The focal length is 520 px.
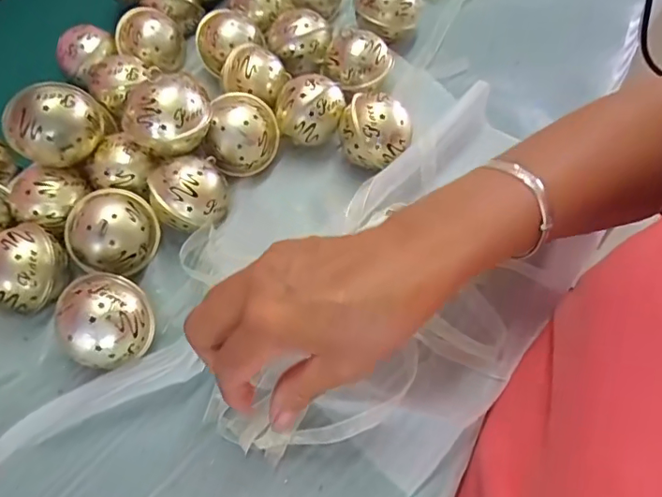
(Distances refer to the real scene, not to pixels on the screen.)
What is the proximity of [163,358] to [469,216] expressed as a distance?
0.207m

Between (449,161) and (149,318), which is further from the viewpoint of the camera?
(449,161)

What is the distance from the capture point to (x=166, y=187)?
353 millimetres

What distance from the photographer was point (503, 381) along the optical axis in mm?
319

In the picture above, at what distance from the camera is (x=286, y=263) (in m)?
0.255

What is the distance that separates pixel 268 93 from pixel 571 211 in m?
0.245

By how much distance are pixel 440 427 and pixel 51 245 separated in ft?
0.890

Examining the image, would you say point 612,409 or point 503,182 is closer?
point 612,409

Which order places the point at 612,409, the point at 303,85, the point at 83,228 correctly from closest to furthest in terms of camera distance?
the point at 612,409 → the point at 83,228 → the point at 303,85

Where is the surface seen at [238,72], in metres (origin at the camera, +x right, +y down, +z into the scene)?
(-0.073, -0.138, 0.410)

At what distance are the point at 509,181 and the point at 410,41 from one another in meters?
0.255

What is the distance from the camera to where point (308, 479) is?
298mm

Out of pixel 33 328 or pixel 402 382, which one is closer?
pixel 402 382

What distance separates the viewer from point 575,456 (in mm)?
218

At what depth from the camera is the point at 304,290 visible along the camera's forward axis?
0.780ft

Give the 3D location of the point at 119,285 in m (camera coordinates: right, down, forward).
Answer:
(-0.132, 0.023, 0.324)

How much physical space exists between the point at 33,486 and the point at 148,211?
184 mm

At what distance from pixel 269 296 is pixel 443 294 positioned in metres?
0.081

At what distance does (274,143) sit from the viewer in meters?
0.412

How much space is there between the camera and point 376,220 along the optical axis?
358 mm

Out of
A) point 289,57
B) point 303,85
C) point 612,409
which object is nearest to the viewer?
point 612,409

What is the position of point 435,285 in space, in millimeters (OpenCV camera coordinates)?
(49, 17, 245)

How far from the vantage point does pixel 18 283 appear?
334 millimetres
